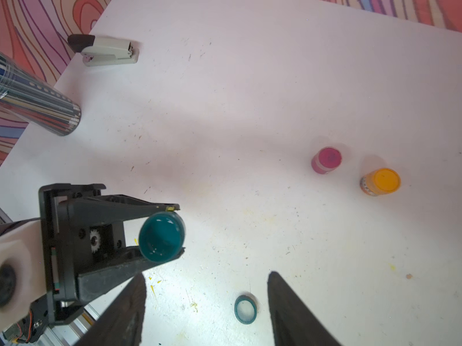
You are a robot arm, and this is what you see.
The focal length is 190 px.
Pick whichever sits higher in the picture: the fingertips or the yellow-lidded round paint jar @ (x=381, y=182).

The yellow-lidded round paint jar @ (x=381, y=182) is higher in the picture.

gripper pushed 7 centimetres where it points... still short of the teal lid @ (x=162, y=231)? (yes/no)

no

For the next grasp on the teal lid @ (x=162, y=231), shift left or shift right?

Easy: left.

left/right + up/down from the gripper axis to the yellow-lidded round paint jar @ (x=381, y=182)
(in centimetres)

Move 23.8 centimetres to the right and 4.2 centimetres down.

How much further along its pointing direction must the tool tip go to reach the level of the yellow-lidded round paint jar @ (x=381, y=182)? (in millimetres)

About 173 millimetres along the axis.

